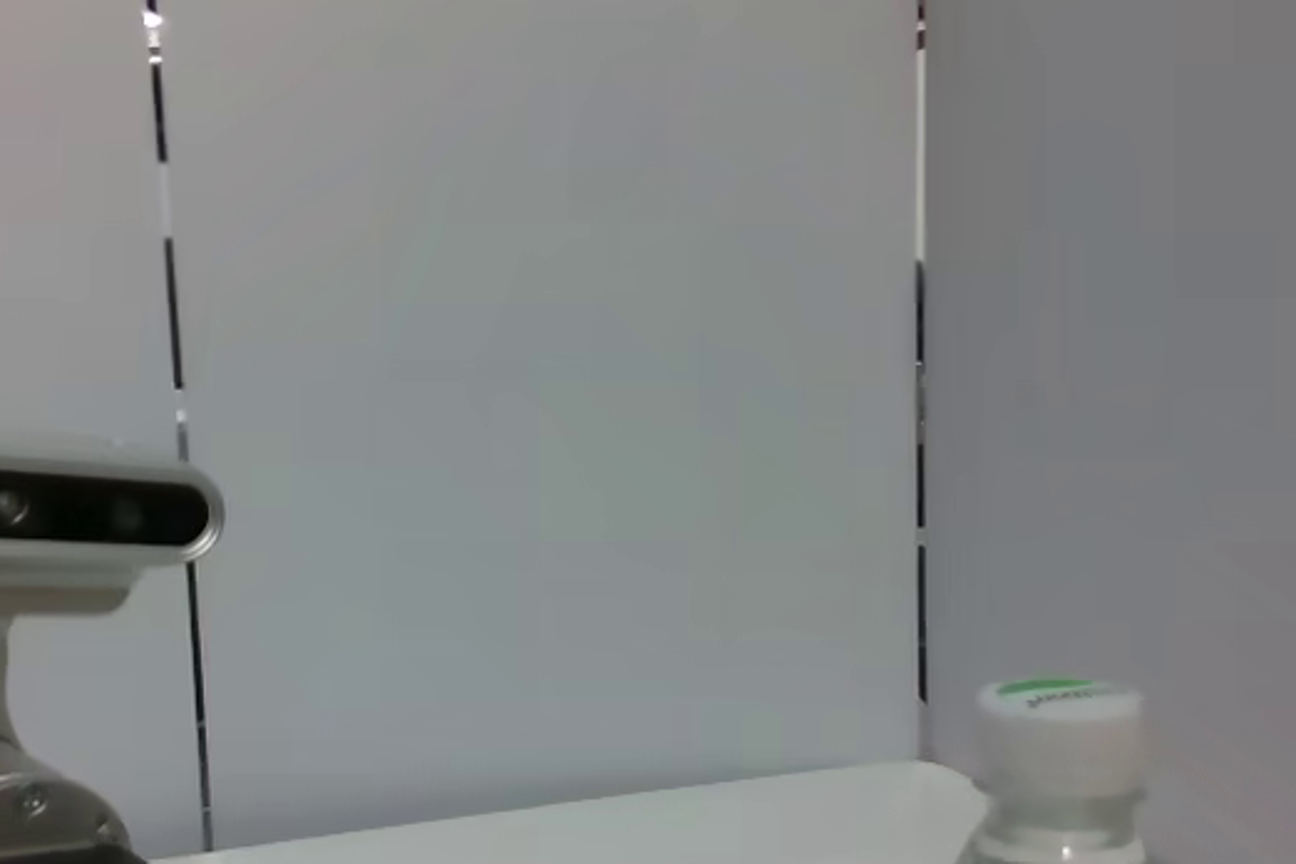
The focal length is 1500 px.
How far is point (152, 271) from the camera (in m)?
0.737
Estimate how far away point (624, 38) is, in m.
0.772
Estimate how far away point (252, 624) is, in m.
0.773
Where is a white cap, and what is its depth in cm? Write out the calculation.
Pixel: (1061, 738)
Edge pixels: (979, 738), (1145, 738)
Span in pixels = 1145 - 979 = 166 px
Real span ≈ 3.1 cm
Distance = focal length · real span / span in pixels = 1500 · 3.1 / 166 = 28.0 cm
